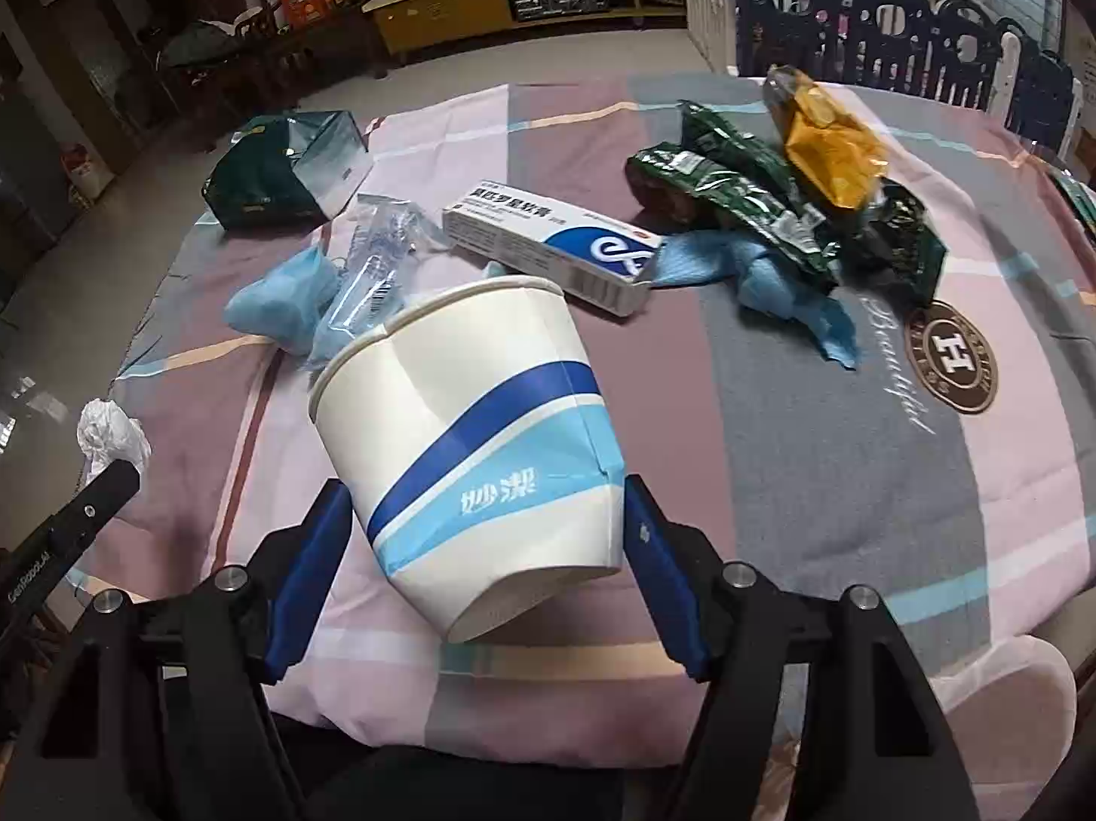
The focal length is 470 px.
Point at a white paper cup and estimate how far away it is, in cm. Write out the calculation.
Pixel: (465, 404)
Edges: (354, 513), (603, 399)
Apparent size = sqrt((603 - 354)**2 + (513 - 399)**2) = 274 px
Actual size ~ 7.0 cm
Depth = focal length * actual size / apparent size = 470 * 7.0 / 274 = 12.0 cm
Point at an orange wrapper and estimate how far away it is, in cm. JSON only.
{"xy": [827, 155], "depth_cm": 21.8}
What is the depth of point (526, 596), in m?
0.104
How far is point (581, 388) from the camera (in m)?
0.117
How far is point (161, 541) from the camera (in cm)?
23.4
